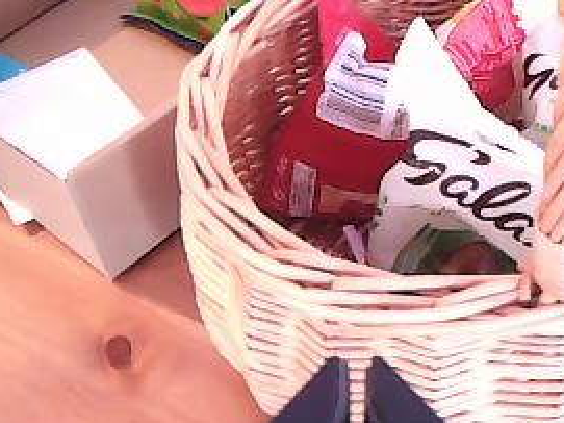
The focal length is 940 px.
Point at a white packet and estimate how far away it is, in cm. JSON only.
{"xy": [473, 173], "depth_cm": 30.1}
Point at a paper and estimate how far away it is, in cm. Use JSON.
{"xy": [57, 111], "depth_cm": 49.1}
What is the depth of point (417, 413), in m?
0.109
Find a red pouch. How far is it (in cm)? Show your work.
Location: (334, 151)
Edges: (318, 216), (372, 21)
Apparent span = sqrt((372 - 318)**2 + (216 - 21)**2) = 202 px
Actual span ~ 8.4 cm
Depth = focal length * actual span / apparent span = 940 * 8.4 / 202 = 39.1 cm
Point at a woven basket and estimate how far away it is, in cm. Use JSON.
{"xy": [546, 365], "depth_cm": 27.6}
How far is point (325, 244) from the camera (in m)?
0.408
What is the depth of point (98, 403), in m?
0.380
